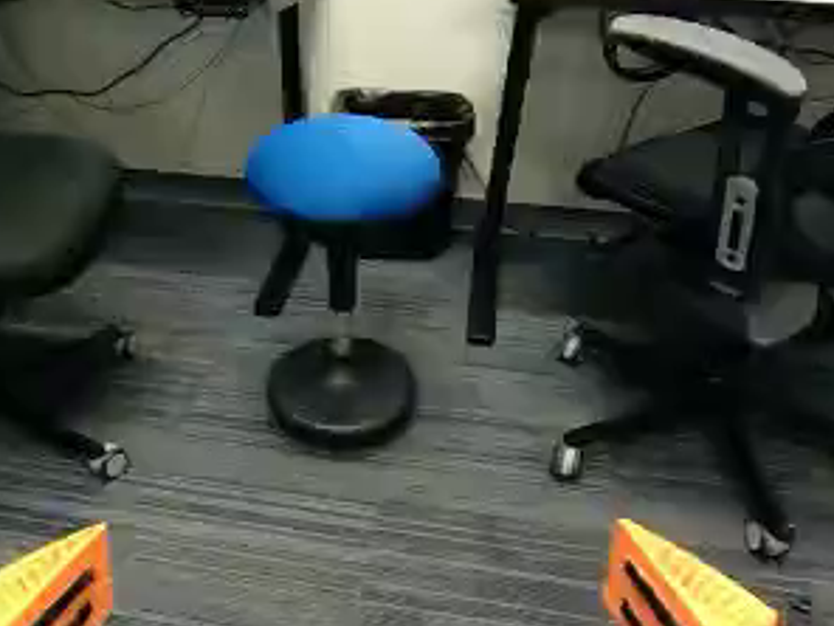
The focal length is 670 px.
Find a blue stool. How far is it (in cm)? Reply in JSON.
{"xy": [336, 176], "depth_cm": 103.0}
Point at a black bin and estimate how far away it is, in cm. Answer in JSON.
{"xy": [443, 119], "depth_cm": 180.1}
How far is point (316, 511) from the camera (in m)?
1.268
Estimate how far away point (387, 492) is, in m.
1.305
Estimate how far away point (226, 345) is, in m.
1.645
